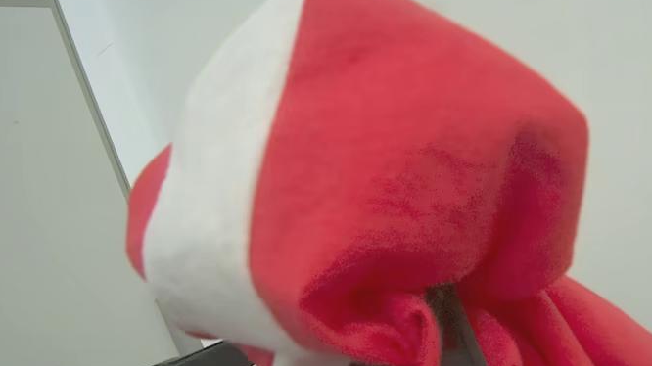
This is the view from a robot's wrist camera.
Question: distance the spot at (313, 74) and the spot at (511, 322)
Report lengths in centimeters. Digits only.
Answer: 6.2

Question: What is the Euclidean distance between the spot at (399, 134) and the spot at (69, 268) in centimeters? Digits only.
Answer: 86.4

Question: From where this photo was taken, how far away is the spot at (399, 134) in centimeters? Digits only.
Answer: 8.1

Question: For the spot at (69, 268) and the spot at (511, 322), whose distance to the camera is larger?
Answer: spot at (69, 268)

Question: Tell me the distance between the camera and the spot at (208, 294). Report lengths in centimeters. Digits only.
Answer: 9.7

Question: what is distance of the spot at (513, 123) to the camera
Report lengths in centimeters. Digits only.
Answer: 7.8

